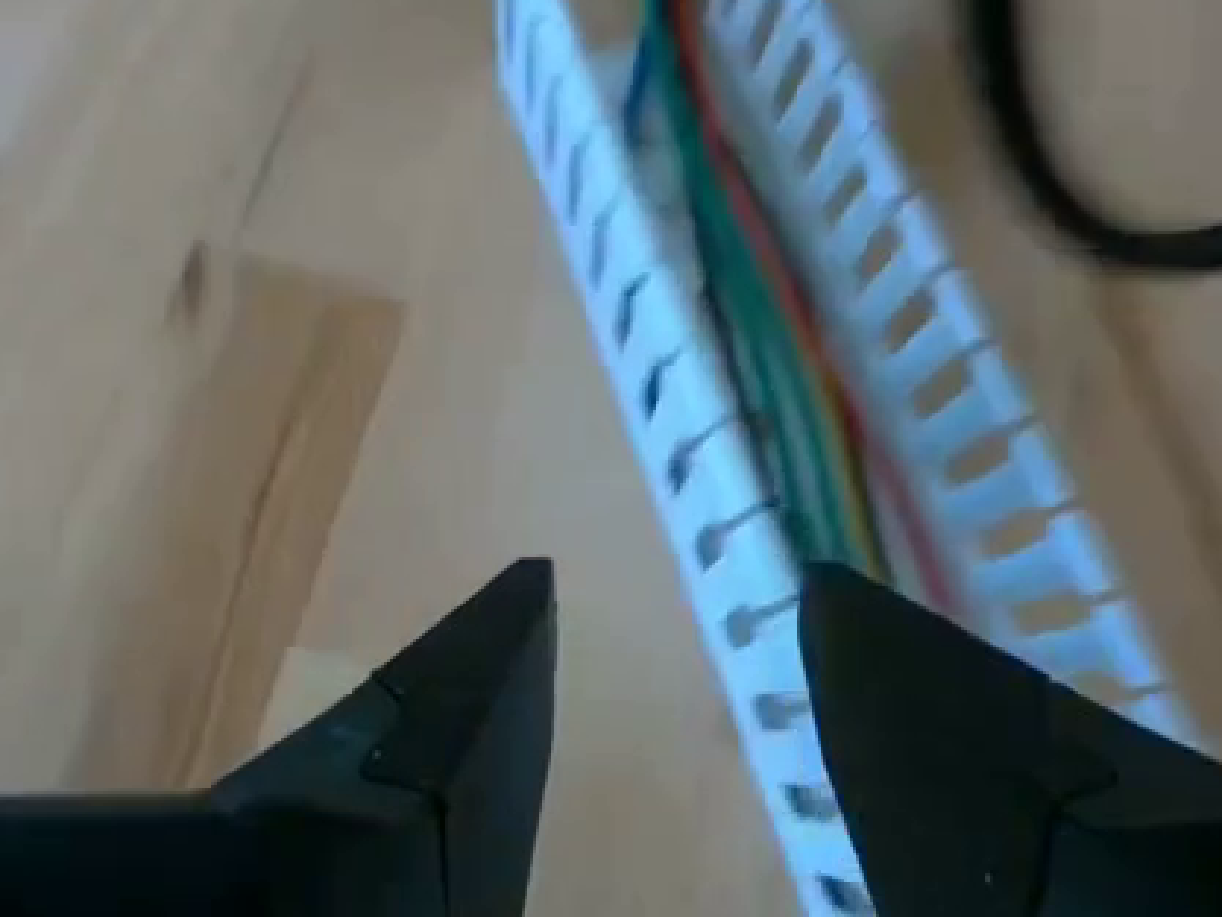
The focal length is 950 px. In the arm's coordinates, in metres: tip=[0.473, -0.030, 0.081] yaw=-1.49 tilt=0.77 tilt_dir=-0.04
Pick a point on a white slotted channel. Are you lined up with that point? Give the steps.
White slotted channel: pixel (821, 426)
Spot straight below the gripper: (602, 698)
Error right in the picture ≈ 0.046 m
Error up in the picture ≈ 0.055 m
Picture right, in the arm's axes = (cos(yaw), sin(yaw)) = (cos(-1.49), sin(-1.49)) = (0.081, -0.997)
Picture up, in the arm's axes = (-sin(yaw), cos(yaw)) = (0.997, 0.081)
Move = error right * picture right + error up * picture up = 0.046 * (0.081, -0.997) + 0.055 * (0.997, 0.081) = (0.059, -0.041) m
Target = tip + move = (0.473, -0.030) + (0.059, -0.041) = (0.532, -0.071) m
Length of the move = sqrt(0.059^2 + (-0.041)^2) = 0.072 m
Lined up (within 0.02 m)? 0.072 >= 0.02, so no
